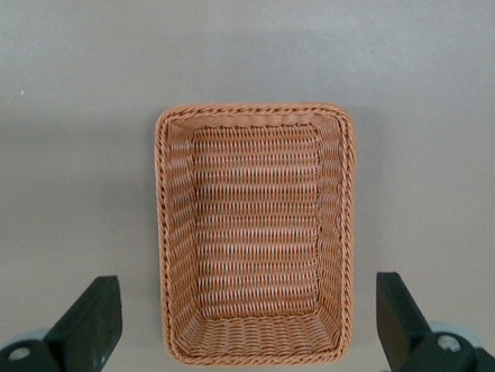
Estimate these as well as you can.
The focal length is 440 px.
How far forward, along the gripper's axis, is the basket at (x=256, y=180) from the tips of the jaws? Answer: About 419 millimetres.
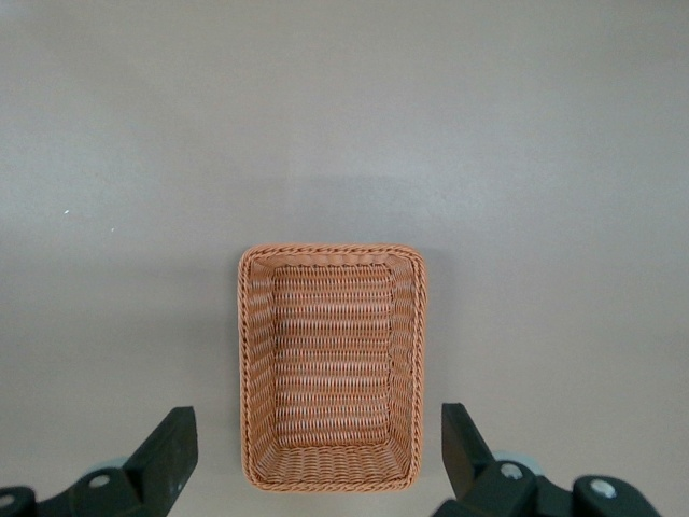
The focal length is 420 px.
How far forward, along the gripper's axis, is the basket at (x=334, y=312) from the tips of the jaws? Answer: About 428 millimetres.
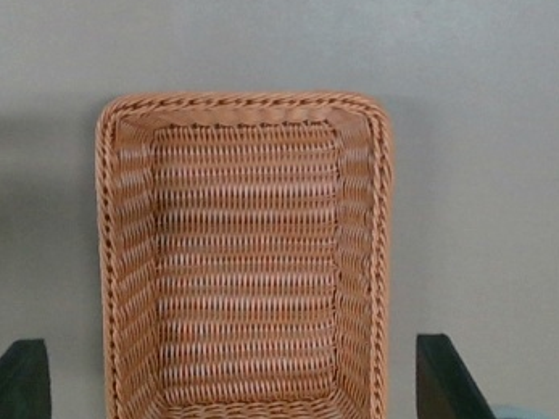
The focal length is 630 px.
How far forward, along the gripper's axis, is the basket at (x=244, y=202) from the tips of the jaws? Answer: About 403 millimetres.
